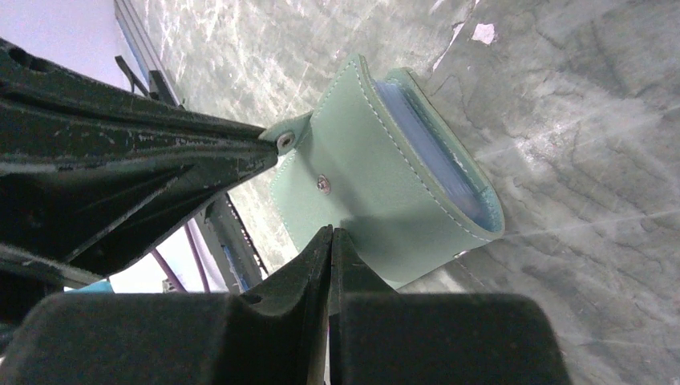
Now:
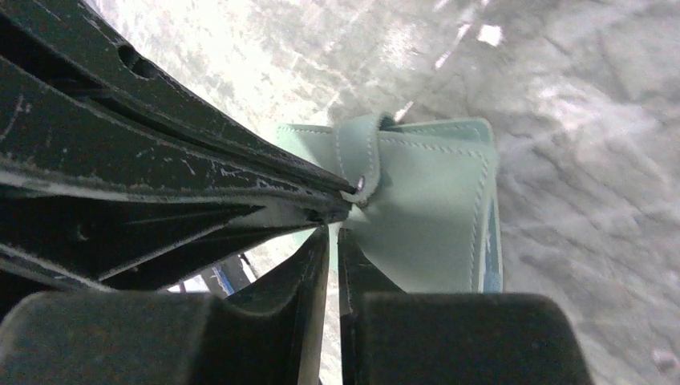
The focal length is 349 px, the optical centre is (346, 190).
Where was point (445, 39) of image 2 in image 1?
[440, 40]
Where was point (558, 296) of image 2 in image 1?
[563, 311]
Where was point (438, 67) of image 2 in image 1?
[434, 69]
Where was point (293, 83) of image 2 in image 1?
[304, 92]
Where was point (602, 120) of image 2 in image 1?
[601, 117]
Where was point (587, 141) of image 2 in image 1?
[586, 140]
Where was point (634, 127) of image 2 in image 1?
[636, 124]
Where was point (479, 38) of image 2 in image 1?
[473, 37]
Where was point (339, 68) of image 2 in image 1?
hidden
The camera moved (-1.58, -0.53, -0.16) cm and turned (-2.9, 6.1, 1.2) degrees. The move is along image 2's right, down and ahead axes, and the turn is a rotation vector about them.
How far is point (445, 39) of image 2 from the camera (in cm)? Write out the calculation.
In image 1: (440, 40)
Lens distortion: small
With the camera's turn undone = (440, 40) rotated by (2.9, -6.1, -1.2) degrees = (399, 21)
Shift in x = 399 - 445 = -46 px
Pixels from centre = 399 - 346 = 53 px
Depth = (focal length · move right - pixels from centre · move ahead) / shift = (349 · (-1.58) - 53 · (-0.16)) / (-46) = (-551.42 - (-8.48)) / (-46) = -542.94 / (-46) = 11.8 cm
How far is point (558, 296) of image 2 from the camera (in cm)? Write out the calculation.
In image 1: (563, 311)
Lens distortion: small
With the camera's turn undone = (563, 311) rotated by (2.9, -6.1, -1.2) degrees = (514, 281)
Shift in x = 514 - 558 = -44 px
Pixels from centre = 514 - 346 = 168 px
Depth = (focal length · move right - pixels from centre · move ahead) / shift = (349 · (-1.58) - 168 · (-0.16)) / (-44) = (-551.42 - (-26.88)) / (-44) = -524.54 / (-44) = 11.9 cm
